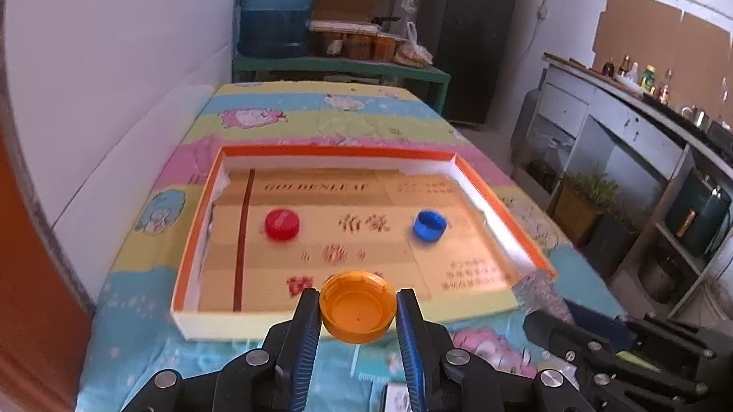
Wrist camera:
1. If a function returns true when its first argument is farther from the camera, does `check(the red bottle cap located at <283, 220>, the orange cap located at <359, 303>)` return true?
yes
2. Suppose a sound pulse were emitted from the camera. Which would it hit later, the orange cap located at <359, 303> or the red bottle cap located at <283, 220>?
the red bottle cap
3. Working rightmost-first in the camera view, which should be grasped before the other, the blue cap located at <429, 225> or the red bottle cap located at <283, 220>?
the blue cap
